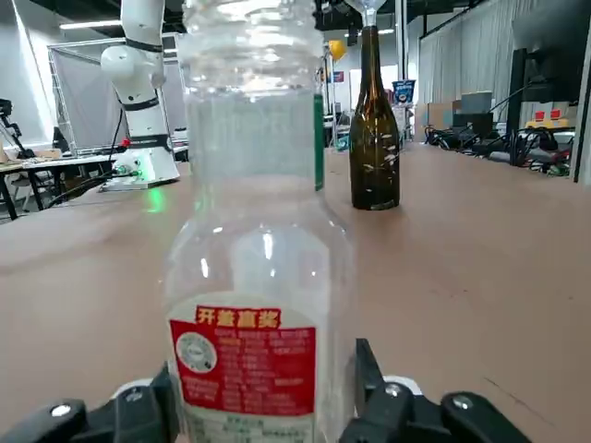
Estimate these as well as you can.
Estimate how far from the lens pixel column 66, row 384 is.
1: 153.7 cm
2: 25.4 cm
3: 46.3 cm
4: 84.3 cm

2

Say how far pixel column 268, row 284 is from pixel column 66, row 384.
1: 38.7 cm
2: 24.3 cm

2

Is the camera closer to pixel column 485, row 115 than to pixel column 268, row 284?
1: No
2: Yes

1

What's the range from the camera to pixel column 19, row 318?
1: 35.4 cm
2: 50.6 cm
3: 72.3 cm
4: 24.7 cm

1

